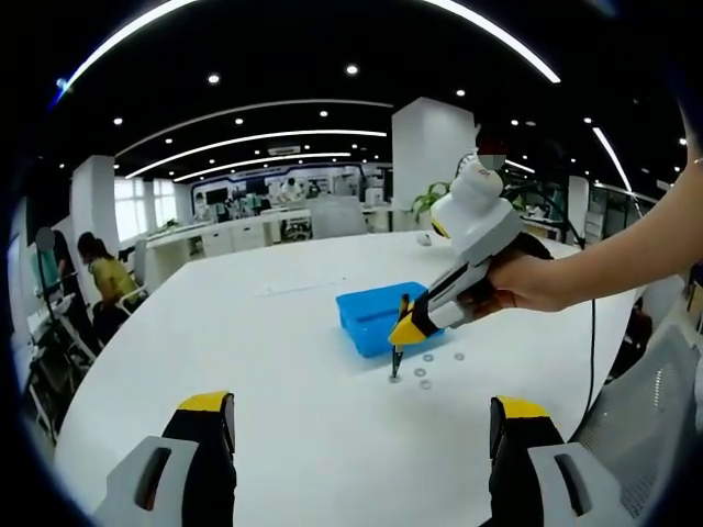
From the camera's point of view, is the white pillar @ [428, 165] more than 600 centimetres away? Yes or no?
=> No.
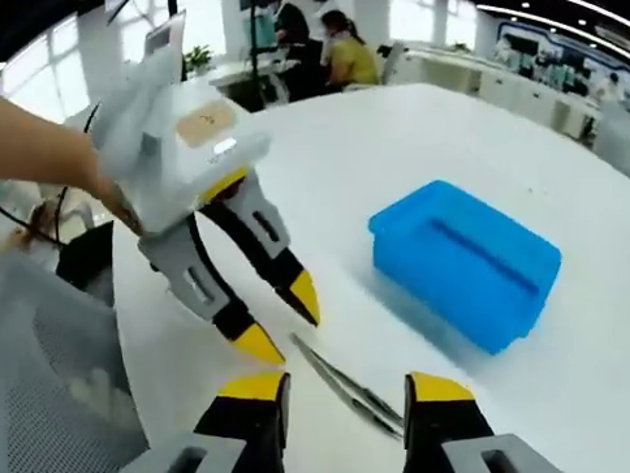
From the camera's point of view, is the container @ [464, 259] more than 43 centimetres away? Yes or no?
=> No.
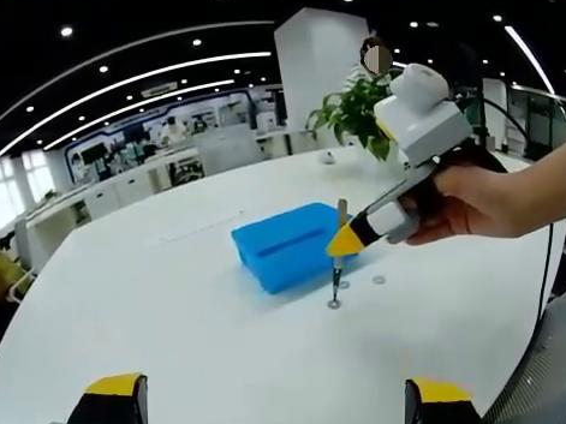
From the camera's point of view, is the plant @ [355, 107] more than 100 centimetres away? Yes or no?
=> No.
